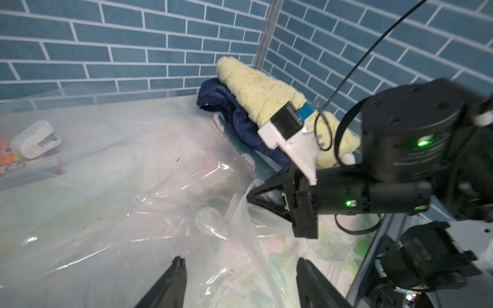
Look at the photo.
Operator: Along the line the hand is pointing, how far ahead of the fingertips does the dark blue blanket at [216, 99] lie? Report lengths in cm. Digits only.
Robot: 38.8
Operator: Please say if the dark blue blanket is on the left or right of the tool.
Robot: left
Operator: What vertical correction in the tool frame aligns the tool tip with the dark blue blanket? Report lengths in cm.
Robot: 2.6 up
